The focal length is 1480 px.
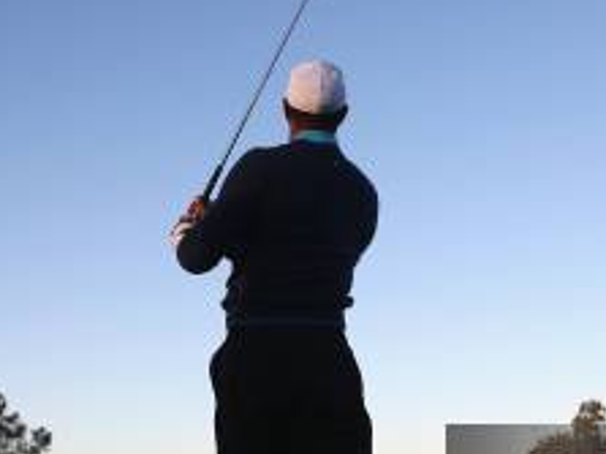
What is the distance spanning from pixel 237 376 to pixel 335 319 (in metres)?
0.37

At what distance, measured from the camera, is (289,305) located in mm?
4697

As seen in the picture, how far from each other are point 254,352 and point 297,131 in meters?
0.82

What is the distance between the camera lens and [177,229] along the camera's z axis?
4933mm

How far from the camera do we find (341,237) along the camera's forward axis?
15.9ft

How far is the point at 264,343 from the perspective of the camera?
4653 millimetres

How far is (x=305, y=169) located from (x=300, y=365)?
0.67m

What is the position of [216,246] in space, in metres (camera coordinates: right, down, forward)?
(-0.28, 0.06, 4.72)

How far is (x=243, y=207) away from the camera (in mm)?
4735

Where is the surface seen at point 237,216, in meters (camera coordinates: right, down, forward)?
(-0.21, -0.03, 4.73)

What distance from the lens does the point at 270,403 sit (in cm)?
459

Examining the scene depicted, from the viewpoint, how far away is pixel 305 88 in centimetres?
500

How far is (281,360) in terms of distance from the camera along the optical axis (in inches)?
182

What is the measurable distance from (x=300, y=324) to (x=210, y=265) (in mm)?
360

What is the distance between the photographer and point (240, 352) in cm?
468

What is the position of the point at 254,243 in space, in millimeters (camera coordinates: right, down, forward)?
(-157, 53, 4771)
